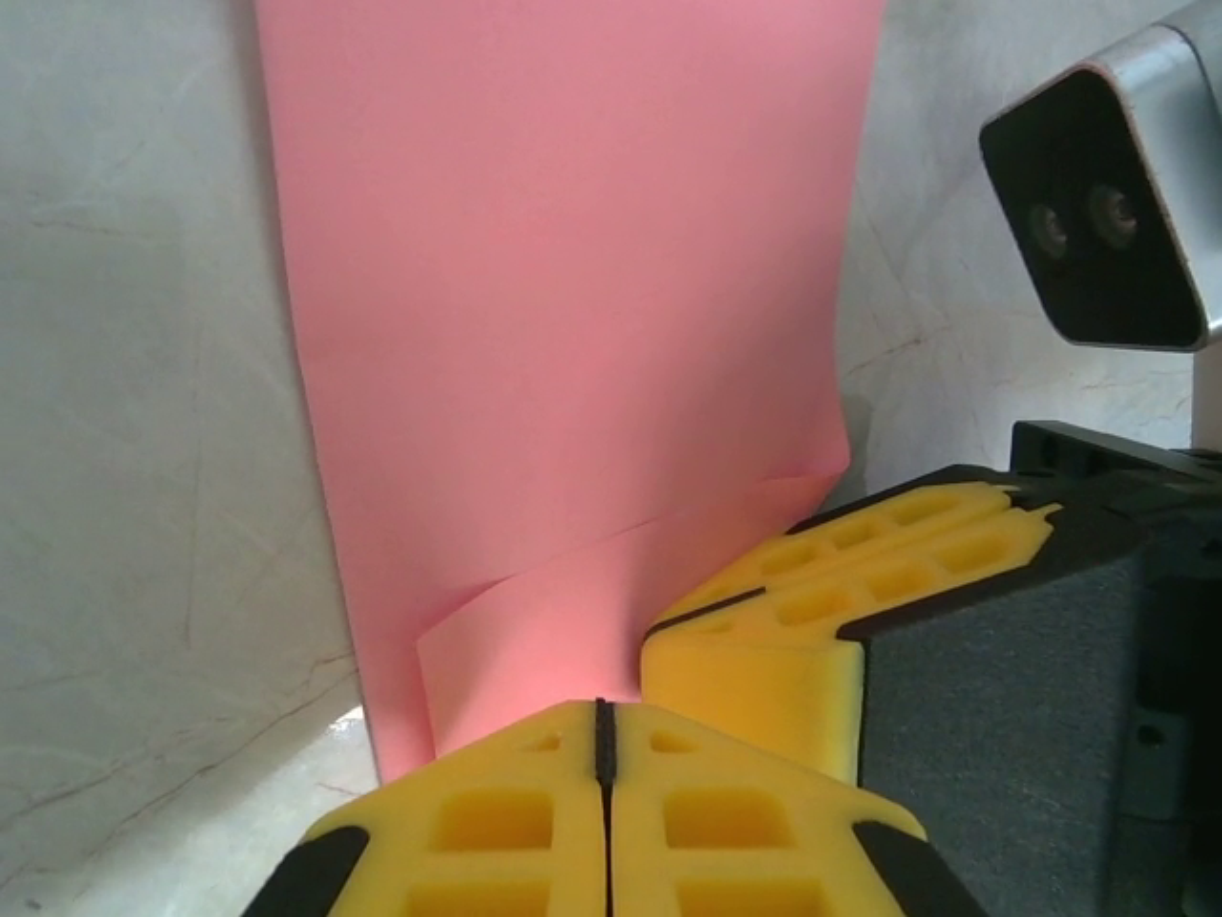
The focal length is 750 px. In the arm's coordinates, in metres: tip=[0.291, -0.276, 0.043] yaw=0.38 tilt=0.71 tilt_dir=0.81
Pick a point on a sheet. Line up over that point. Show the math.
Sheet: at (573, 287)
Where the gripper would land: (502, 673)
Offset right in the picture ~ 0.012 m
Offset up in the picture ~ 0.057 m
Picture right, in the arm's axes = (cos(yaw), sin(yaw)) = (cos(0.38), sin(0.38)) = (0.929, 0.371)
Picture up, in the arm's axes = (-sin(yaw), cos(yaw)) = (-0.371, 0.929)
Move = offset right * picture right + offset up * picture up = 0.012 * (0.929, 0.371) + 0.057 * (-0.371, 0.929) = (-0.010, 0.057) m
New position = tip + move = (0.291, -0.276) + (-0.010, 0.057) = (0.281, -0.219) m
Distance to move = sqrt((-0.010)**2 + 0.057**2) = 0.058 m
Lined up to begin with (within 0.02 m)? 0.058 >= 0.02, so no
